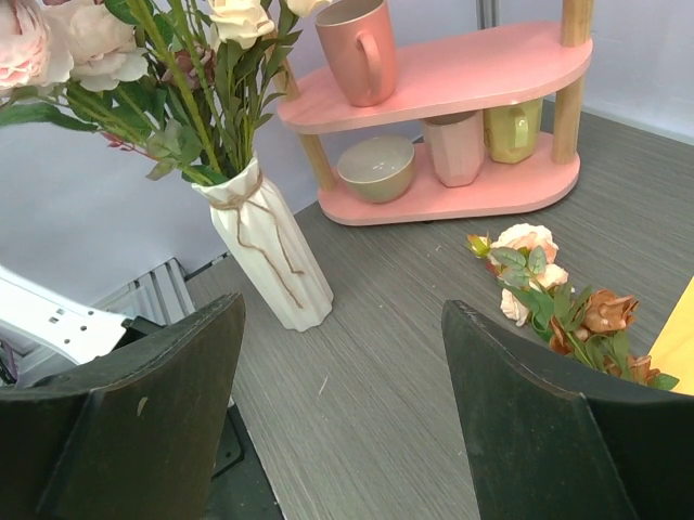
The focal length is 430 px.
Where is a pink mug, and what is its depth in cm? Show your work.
Pixel: (358, 49)
Edges: (326, 59), (393, 45)
Size in pixels = √((393 − 326)² + (59 − 45)²) = 68 px
True size ≈ 7.6 cm
Distance = focal length × true size ÷ size in pixels = 430 × 7.6 ÷ 68 = 48.1 cm
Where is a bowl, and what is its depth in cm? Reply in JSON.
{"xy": [376, 167], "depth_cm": 65.0}
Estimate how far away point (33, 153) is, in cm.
57.4
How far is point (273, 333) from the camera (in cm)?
57.3
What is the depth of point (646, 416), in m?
0.049
